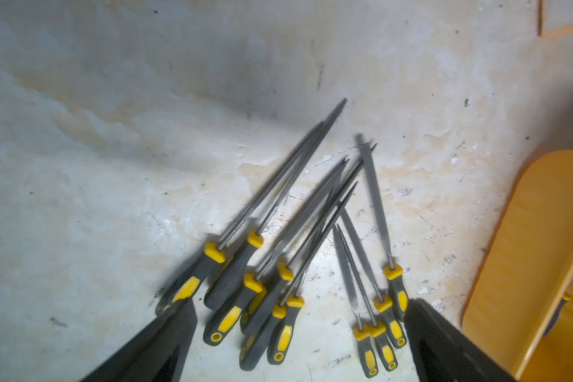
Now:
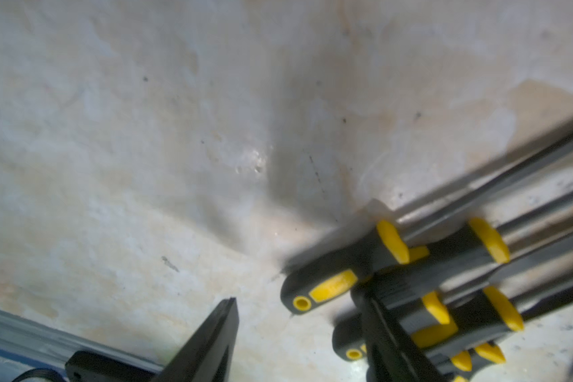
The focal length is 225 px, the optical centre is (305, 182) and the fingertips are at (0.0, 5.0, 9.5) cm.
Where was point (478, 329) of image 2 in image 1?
[274, 287]
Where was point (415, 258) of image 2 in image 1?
[229, 258]
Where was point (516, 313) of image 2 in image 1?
[288, 270]
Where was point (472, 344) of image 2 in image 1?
[283, 300]
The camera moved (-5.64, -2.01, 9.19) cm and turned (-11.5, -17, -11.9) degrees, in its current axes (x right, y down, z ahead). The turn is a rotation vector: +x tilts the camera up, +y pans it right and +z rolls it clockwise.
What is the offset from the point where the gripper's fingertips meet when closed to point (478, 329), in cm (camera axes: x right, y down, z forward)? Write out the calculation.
Match in image 1: (274, 287)
Lens distortion: small
With the camera's turn undone = (274, 287) rotated by (11.5, 17, 11.9) degrees = (326, 234)
Disparity in x = 326 - 478 = -152 px
Pixels from centre = 326 - 305 = 21 px
Depth = (focal length * move right - pixels from centre * move ahead) / disparity = (225 * (-5.64) - 21 * 9.19) / (-152) = (-1269 - 192.99) / (-152) = -1461.99 / (-152) = 9.6 cm
Right of the camera: about 7.4 cm
Down from the camera: about 5.9 cm
From the fingertips = (right, down, depth) - fingertips = (7.4, 5.9, 9.6) - (0.0, 5.0, 9.5) = (7.4, 0.9, 0.1) cm
Between the fingers? no
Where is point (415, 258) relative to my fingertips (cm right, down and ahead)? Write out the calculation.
Match in image 1: (229, 258)
Lens distortion: small
With the camera's turn undone = (229, 258) rotated by (11.5, 17, 11.9) degrees = (292, 199)
Disparity in x = 292 - 415 = -123 px
Pixels from centre = 292 - 305 = -13 px
Depth = (focal length * move right - pixels from centre * move ahead) / disparity = (225 * (-5.64) - (-13) * 9.19) / (-123) = (-1269 - (-119.47)) / (-123) = -1149.53 / (-123) = 9.3 cm
Right of the camera: about 4.6 cm
Down from the camera: about 3.0 cm
From the fingertips = (right, down, depth) - fingertips = (4.6, 3.0, 9.3) - (0.0, 5.0, 9.5) = (4.6, -2.0, -0.2) cm
Between the fingers? no
